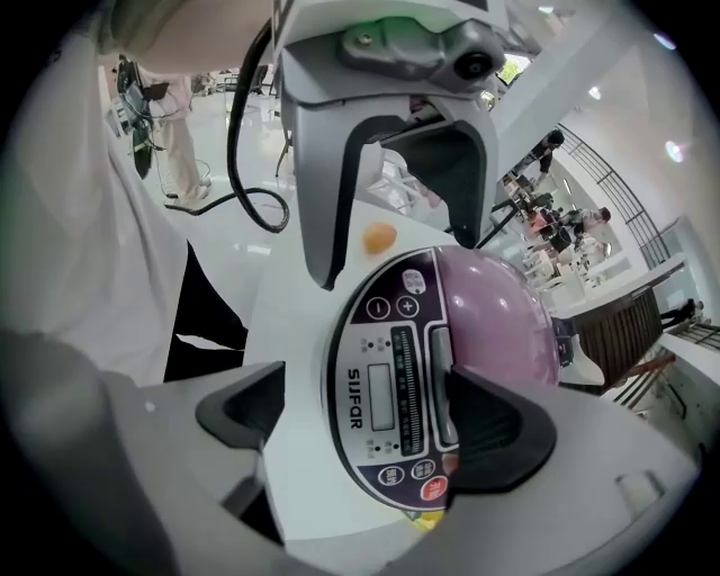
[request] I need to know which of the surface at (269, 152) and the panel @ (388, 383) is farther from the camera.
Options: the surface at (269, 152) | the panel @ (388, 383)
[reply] the surface at (269, 152)
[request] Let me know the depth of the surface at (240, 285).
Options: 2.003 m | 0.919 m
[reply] 0.919 m
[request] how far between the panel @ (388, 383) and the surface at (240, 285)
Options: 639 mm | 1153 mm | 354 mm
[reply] 1153 mm
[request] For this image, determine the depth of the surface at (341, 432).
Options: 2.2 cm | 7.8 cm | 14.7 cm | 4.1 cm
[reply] 7.8 cm
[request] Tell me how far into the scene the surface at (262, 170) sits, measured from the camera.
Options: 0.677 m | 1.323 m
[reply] 1.323 m
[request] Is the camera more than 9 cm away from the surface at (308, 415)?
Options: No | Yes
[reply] Yes
